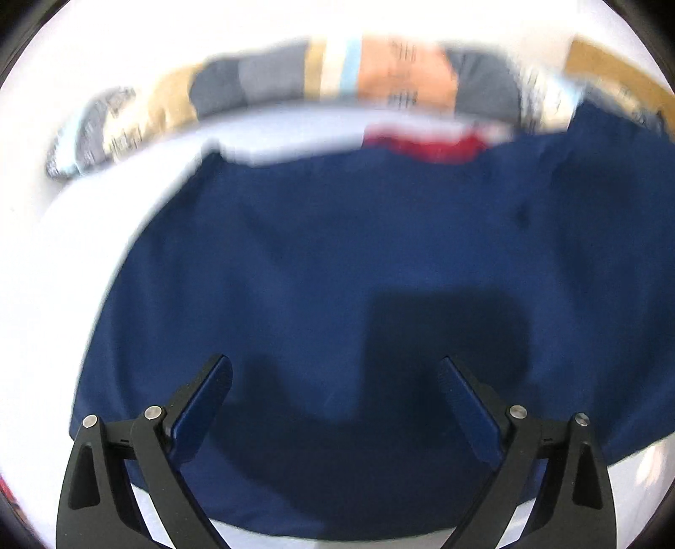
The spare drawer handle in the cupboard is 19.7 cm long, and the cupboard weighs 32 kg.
- Guess how far the large navy blue garment at x=337, y=262 is from the lens. Use metres. Answer in JSON.
- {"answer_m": 0.148}
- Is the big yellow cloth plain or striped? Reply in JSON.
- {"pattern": "plain", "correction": "the big cloth is navy blue, not yellow"}
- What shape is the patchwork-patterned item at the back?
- A long, curved roll
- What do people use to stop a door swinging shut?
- A doorstop
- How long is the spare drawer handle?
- The spare drawer handle is 19.7 cm long.
- Which is closer to where the photo was taken from, the spot at x=225, y=181 or the spot at x=289, y=327? Answer in JSON.
- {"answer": "spot at x=289, y=327"}
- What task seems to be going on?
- The gripper seems to be handling or folding a piece of cloth.
